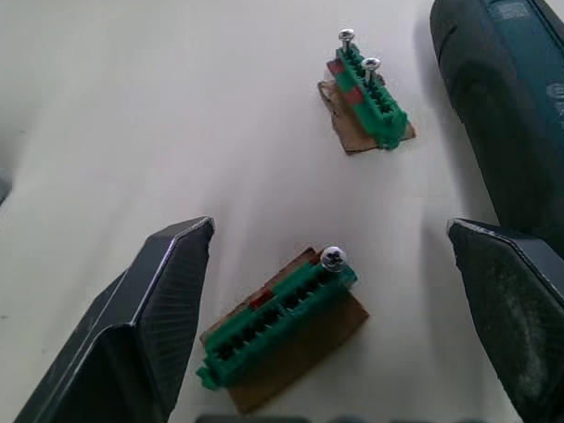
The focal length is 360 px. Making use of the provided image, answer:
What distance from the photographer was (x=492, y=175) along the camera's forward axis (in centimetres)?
10.5

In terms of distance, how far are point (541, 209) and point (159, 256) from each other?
8.7 cm

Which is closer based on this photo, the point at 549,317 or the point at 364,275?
the point at 549,317

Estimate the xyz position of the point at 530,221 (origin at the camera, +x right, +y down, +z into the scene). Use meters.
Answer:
(0.061, 0.002, 0.089)

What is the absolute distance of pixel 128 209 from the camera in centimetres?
12.1

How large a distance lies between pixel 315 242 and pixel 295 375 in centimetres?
3.7

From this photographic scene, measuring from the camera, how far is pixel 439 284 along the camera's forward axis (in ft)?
0.321

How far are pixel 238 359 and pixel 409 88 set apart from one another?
11.3 centimetres

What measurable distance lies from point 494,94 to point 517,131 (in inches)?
0.59

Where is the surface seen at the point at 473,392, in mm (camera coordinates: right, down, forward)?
(44, 42, 83)

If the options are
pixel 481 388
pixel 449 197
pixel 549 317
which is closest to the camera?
pixel 549 317

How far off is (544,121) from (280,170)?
0.075 meters

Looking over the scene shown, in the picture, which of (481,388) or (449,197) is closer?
(481,388)

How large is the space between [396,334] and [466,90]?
3.09 inches

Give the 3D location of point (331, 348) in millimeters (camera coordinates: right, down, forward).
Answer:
(13, 36, 95)

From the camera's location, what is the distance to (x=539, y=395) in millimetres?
63

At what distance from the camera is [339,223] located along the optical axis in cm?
11.2

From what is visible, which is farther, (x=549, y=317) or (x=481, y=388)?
(x=481, y=388)

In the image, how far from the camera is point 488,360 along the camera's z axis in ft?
0.283

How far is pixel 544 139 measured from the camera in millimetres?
88

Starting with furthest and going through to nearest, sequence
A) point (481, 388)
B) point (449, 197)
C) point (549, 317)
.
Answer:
point (449, 197)
point (481, 388)
point (549, 317)

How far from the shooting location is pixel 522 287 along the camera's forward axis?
0.068 m

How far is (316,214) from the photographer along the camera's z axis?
11.4cm
